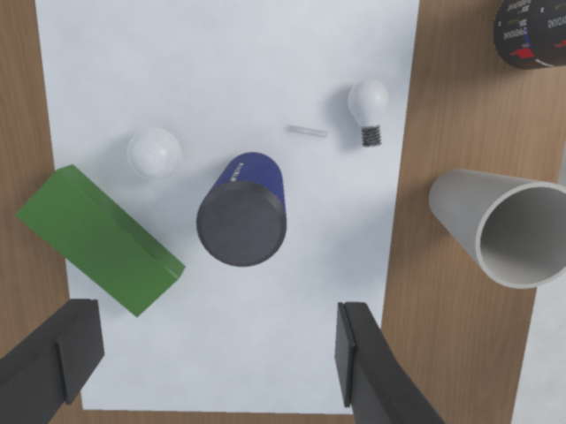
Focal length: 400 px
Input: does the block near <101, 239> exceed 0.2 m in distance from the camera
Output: Yes
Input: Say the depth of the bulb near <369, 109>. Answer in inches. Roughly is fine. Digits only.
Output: 12
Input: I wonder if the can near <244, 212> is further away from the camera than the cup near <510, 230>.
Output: No
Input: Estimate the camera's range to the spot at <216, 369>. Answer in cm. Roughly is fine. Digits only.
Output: 41
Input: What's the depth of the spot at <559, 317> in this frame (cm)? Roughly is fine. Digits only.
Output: 110
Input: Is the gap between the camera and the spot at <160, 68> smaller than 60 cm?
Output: Yes
